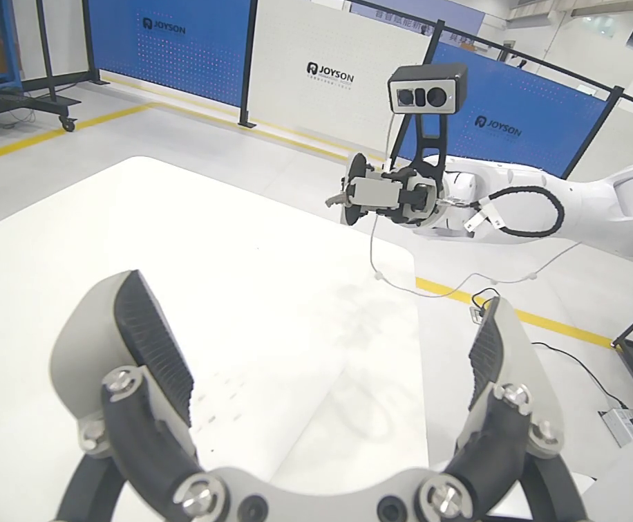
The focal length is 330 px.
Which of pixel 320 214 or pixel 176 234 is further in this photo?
pixel 320 214

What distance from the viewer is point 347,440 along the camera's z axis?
1.062 ft

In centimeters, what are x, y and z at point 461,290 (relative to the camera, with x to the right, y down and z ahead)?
(84.8, 16.8, 188.3)

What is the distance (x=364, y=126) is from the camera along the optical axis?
3.043 m

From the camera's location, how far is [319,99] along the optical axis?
9.771 ft

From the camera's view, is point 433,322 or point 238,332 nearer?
point 238,332

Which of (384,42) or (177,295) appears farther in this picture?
(384,42)

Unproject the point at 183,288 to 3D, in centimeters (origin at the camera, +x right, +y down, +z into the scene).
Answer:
(-17.1, 3.6, 42.9)

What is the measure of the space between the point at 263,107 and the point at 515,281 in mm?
2577

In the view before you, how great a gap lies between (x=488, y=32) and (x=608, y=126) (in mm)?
4396

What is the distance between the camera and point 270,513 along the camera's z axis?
56 millimetres

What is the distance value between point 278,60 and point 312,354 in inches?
121.07

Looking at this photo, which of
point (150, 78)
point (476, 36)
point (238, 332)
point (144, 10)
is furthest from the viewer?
point (150, 78)

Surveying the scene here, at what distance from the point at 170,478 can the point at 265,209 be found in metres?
0.615

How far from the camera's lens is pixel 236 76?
3010mm

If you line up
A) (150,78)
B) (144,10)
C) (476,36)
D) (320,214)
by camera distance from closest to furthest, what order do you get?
1. (320,214)
2. (476,36)
3. (144,10)
4. (150,78)

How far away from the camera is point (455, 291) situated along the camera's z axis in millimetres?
1851

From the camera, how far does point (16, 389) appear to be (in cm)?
27.7

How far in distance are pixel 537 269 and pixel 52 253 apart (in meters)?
2.672

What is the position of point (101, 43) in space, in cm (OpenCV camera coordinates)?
(-194.0, -196.0, 302.6)

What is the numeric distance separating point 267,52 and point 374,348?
3.097 m

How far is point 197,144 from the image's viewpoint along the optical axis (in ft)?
8.530

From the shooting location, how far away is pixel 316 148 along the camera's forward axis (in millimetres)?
3233
